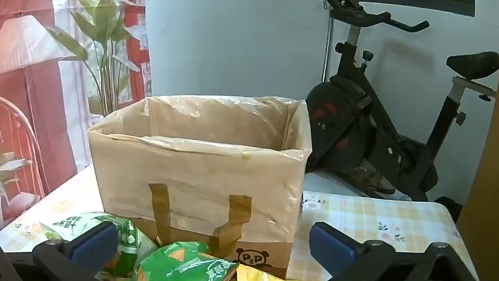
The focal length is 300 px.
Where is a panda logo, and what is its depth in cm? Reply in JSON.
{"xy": [252, 258], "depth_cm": 40.8}
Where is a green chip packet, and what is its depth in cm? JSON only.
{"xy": [178, 274], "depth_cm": 29.3}
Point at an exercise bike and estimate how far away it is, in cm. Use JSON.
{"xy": [352, 129], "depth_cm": 134.7}
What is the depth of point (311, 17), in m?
1.545
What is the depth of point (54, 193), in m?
0.664
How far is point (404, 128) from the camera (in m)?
1.326
